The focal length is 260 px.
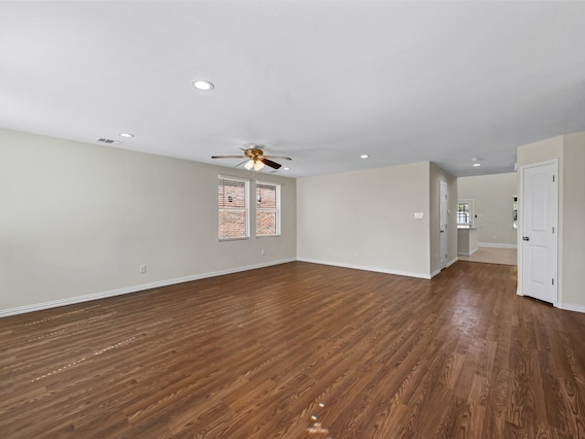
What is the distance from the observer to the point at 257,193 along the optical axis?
6824 mm

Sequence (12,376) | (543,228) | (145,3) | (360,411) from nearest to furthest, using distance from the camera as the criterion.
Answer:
(145,3)
(360,411)
(12,376)
(543,228)

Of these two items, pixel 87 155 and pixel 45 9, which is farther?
pixel 87 155

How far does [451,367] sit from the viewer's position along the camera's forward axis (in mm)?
2265

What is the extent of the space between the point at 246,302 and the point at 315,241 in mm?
3781

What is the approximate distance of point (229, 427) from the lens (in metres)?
1.60

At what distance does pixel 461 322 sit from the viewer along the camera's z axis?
3229 mm

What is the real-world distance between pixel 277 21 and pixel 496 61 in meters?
1.66

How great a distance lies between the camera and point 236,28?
1.57m

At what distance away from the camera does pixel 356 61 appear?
1.91m

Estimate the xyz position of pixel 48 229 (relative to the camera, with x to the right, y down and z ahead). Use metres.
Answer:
(-3.55, 0.14, 3.70)

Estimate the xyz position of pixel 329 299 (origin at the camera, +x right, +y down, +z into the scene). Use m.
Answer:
(0.58, 1.27, 4.11)

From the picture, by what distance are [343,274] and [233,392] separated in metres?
4.23

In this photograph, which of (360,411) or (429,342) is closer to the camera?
(360,411)

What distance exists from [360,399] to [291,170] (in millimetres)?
5310

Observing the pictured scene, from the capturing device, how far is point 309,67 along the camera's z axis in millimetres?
1985

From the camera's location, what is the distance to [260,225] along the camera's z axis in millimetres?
6903

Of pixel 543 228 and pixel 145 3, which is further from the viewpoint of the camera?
pixel 543 228

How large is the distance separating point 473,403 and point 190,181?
5.29m

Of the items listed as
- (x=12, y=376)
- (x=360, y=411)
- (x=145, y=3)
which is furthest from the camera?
(x=12, y=376)

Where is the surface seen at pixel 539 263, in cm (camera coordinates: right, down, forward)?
(380, 68, 402)

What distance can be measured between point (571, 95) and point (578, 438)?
9.29 feet

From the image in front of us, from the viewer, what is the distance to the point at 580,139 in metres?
3.56
